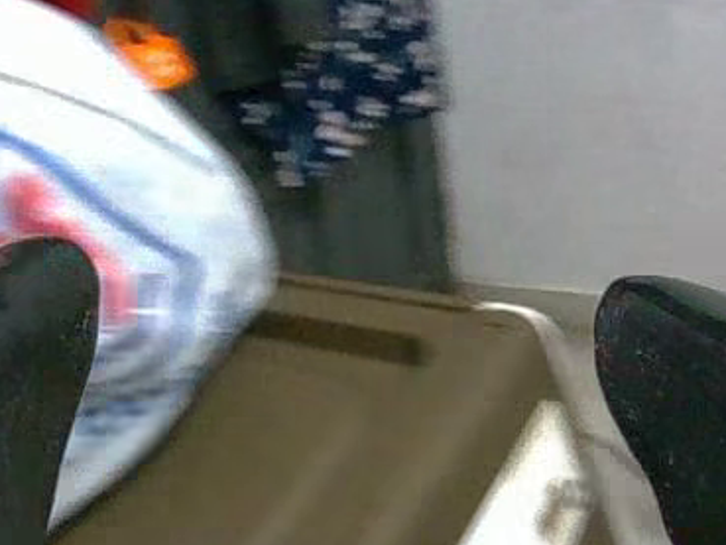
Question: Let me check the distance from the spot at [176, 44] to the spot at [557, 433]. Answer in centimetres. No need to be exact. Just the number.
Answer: 63

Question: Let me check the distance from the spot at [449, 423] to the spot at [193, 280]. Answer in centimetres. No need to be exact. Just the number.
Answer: 12

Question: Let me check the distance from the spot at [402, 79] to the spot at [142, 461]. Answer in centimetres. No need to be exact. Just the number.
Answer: 93

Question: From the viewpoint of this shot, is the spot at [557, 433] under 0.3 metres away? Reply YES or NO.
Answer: NO.

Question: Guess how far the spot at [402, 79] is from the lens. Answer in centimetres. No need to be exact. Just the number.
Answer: 117

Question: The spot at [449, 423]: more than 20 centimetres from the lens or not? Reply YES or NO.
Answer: YES.

